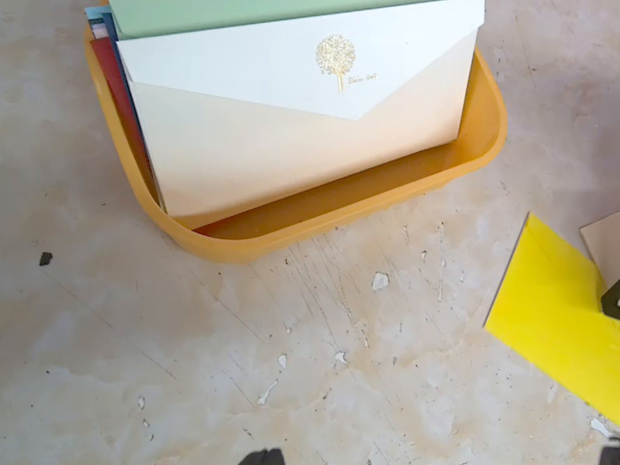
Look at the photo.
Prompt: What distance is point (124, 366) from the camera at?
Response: Around 0.290 metres.

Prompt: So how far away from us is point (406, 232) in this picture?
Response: Its depth is about 0.345 metres.

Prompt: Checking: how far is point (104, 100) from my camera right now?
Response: 0.266 metres or so.

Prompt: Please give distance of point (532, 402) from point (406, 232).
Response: It comes to 0.151 metres.

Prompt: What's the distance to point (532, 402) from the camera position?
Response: Approximately 0.320 metres.

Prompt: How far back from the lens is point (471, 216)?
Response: Close to 0.360 metres.

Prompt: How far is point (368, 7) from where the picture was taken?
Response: Roughly 0.298 metres.

